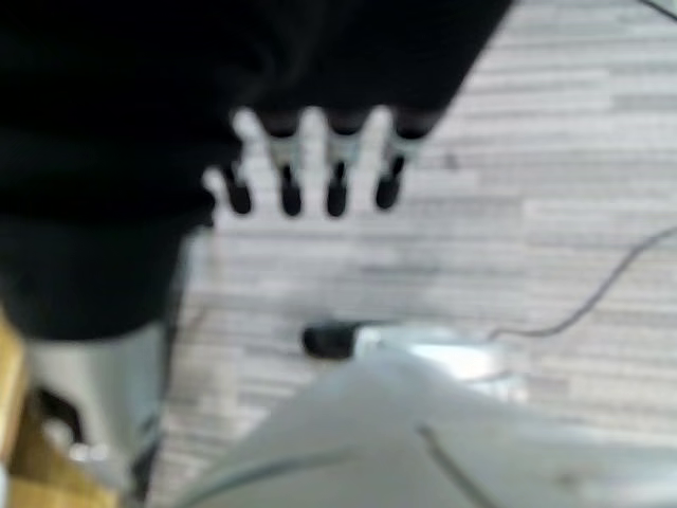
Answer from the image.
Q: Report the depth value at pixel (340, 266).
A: About 62.3cm.
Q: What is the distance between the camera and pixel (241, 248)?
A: About 67.5cm.
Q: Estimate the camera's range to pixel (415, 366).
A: About 20.0cm.
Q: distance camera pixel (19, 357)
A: About 33.2cm.
